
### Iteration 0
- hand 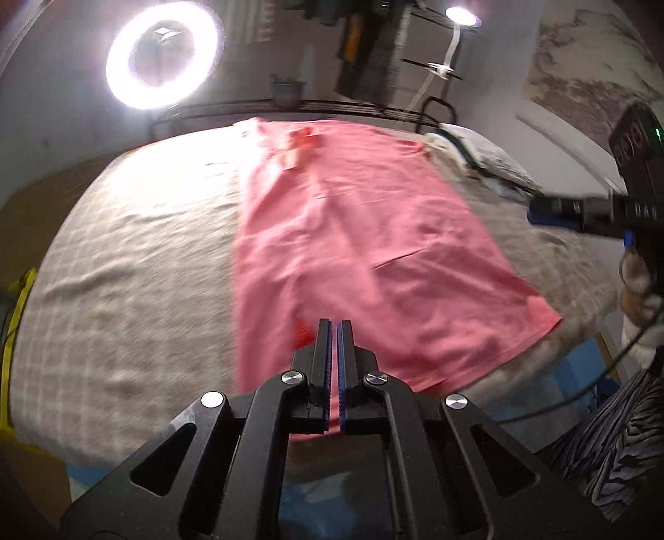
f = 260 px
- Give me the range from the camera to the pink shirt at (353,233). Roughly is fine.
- Close to 10 in.
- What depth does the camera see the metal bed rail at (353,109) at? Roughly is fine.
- Depth: 43 in.
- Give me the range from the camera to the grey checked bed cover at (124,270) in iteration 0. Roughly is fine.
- Maybe 8 in.

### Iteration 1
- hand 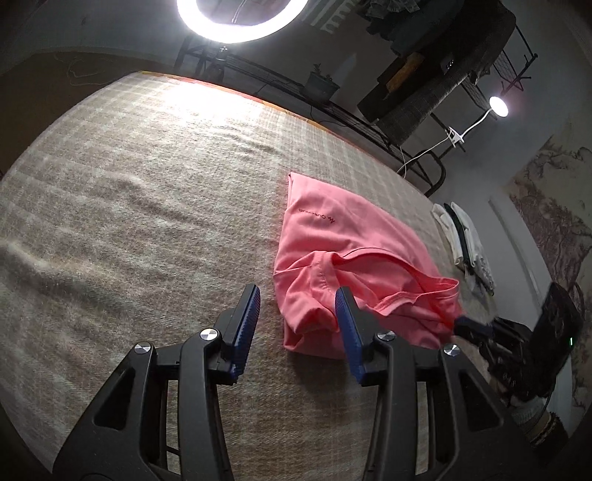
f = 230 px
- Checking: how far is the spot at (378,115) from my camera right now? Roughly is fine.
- Somewhere near 35 in.

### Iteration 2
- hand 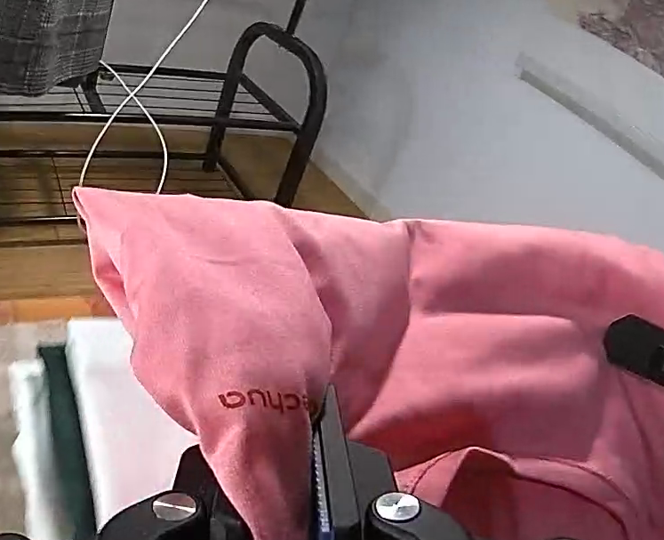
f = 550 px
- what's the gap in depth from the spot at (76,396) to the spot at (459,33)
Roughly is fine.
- I'd say 33 in.
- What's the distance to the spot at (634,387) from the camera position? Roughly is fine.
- The camera is 6 in from the spot at (634,387).
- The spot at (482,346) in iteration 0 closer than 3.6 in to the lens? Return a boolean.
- False
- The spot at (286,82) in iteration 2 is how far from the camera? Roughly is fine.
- 53 in or so.
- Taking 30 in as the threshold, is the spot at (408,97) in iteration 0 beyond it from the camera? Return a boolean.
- True
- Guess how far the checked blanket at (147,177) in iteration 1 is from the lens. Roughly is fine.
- About 7 in.
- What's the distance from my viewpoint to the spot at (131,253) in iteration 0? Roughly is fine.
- I'd say 8 in.
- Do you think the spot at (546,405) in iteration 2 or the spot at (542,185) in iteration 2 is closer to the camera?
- The spot at (546,405) in iteration 2 is nearer the lens.
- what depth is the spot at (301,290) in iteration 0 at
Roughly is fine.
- Somewhere near 8 in.
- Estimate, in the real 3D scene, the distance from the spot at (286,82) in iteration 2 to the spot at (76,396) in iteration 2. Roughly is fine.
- Approximately 50 in.
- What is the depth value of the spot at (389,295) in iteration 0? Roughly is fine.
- Looks like 8 in.
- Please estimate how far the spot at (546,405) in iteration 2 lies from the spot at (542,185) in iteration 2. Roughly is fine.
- It comes to 34 in.
